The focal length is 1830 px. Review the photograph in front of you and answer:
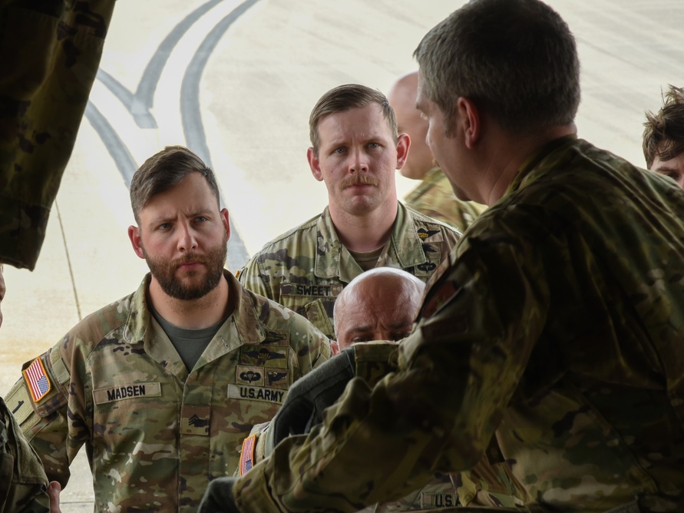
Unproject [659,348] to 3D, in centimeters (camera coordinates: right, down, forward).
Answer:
(50, 14, 286)

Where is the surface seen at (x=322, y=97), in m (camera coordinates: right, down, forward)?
(-0.08, -0.68, 7.87)

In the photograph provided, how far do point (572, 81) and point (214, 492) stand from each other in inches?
38.3

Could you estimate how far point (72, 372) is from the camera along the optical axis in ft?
19.7

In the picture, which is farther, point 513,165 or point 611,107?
point 611,107

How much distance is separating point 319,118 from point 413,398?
5117mm

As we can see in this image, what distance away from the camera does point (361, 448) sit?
277 centimetres

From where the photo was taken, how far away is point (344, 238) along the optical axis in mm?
7731

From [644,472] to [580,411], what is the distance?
5.7 inches

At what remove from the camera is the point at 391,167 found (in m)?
7.65

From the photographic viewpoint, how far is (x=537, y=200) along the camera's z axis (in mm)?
2967

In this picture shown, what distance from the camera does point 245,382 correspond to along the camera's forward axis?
6.18 m

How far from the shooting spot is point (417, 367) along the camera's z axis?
9.00 ft

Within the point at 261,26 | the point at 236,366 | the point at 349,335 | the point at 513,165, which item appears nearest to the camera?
the point at 513,165

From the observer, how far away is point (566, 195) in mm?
2984

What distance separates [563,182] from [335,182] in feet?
14.9

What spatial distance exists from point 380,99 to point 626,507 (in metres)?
4.99

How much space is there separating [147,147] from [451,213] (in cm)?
1107

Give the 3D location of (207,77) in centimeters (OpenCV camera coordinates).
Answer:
(-165, -220, 2247)

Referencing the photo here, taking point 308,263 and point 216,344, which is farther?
point 308,263

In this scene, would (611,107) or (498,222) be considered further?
(611,107)

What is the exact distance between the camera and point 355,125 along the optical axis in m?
7.55

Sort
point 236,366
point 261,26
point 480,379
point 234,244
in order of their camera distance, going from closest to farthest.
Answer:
point 480,379, point 236,366, point 234,244, point 261,26
